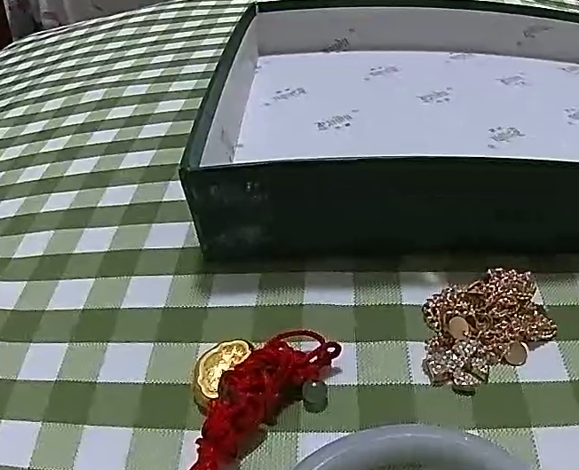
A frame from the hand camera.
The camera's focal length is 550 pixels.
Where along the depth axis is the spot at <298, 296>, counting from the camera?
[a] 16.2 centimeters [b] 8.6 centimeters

[a] 16.2 centimeters

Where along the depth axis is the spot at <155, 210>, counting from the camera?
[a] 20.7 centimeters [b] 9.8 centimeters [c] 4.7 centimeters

[a] 20.7 centimeters

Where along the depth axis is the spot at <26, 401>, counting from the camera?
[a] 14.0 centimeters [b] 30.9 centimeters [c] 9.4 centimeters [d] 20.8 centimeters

[a] 14.0 centimeters

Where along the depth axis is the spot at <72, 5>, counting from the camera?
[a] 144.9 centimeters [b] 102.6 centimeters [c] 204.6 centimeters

[a] 144.9 centimeters

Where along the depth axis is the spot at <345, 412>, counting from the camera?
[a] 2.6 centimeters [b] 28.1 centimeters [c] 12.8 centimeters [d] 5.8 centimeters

[c] 12.8 centimeters

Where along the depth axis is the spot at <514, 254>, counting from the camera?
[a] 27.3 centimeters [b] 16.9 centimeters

[b] 16.9 centimeters

